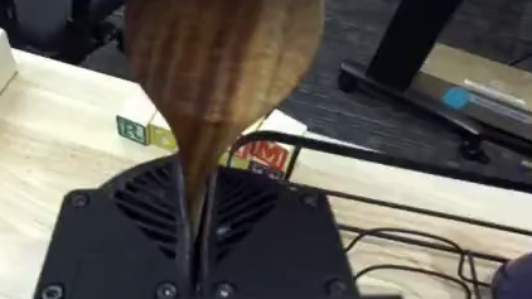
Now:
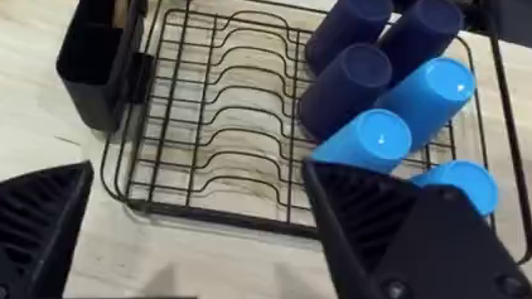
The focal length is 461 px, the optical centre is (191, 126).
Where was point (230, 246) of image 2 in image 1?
out of view
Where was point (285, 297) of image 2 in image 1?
out of view
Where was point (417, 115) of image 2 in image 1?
out of view
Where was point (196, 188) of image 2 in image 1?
out of view
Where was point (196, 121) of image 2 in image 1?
out of view
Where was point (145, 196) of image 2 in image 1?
out of view
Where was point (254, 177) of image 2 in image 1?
out of view
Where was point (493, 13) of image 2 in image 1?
out of view
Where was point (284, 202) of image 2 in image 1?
out of view
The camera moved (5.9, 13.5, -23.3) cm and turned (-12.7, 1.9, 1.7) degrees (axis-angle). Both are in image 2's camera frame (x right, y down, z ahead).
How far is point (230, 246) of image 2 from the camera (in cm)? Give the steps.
Same point in image 1: out of view, so can't triangulate
Depth by eye ≈ 48.7 cm
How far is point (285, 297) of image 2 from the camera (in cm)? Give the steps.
Same point in image 1: out of view, so can't triangulate
Depth by eye ≈ 47.0 cm
